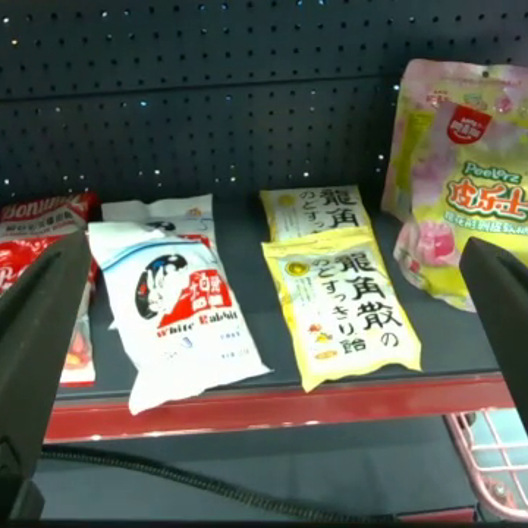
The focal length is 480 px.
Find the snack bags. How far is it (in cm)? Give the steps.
Location: (185, 308)
Endpoints: (113, 318), (231, 289)
Size in pixels = √((231 − 113)² + (318 − 289)²) = 122 px
True size ≈ 11.8 cm
Distance from the camera = focal length × true size / size in pixels = 480 × 11.8 / 122 = 46.4 cm
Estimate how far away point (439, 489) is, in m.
0.739
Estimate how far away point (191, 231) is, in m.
0.557
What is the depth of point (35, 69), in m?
0.494
